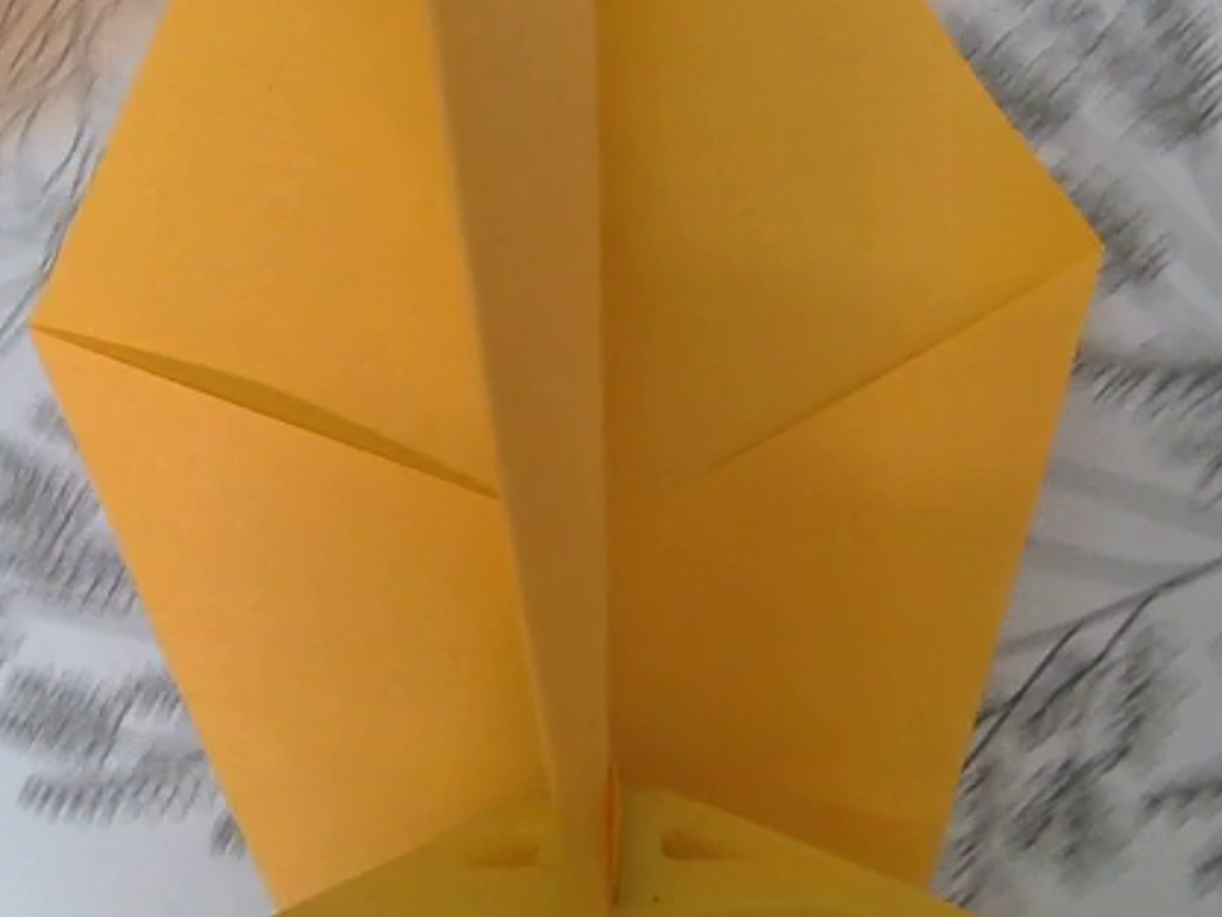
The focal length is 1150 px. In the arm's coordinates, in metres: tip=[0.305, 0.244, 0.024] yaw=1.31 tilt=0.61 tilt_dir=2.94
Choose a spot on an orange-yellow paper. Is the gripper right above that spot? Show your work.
Orange-yellow paper: pixel (496, 555)
Spot straight below the gripper: (604, 821)
Error right in the image ≈ -0.006 m
Error up in the image ≈ 0.023 m
Image right, in the arm's axes = (cos(yaw), sin(yaw)) = (cos(1.31), sin(1.31)) = (0.258, 0.966)
Image up, in the arm's axes = (-sin(yaw), cos(yaw)) = (-0.966, 0.258)
Move = error right × image right + error up × image up = -0.006 × (0.258, 0.966) + 0.023 × (-0.966, 0.258) = (-0.024, 0.000) m
Goal = tip + move = (0.305, 0.244) + (-0.024, 0.000) = (0.281, 0.244) m
Length of the move = √((-0.024)² + 0.000²) = 0.024 m
Lined up (within 0.02 m)? 0.024 ≥ 0.02, so no
